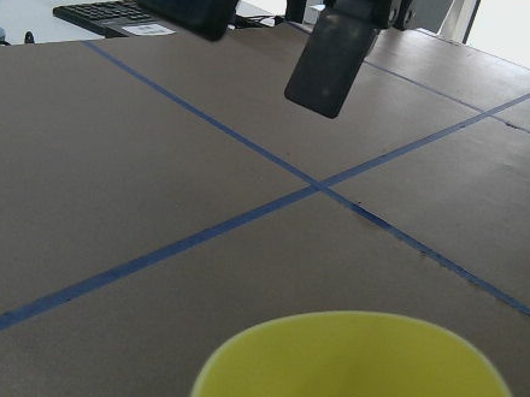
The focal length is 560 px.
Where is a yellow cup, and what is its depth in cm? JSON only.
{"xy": [329, 371], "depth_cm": 18.5}
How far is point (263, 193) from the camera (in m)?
0.481
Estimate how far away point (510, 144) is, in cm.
72.3
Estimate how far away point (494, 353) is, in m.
0.365
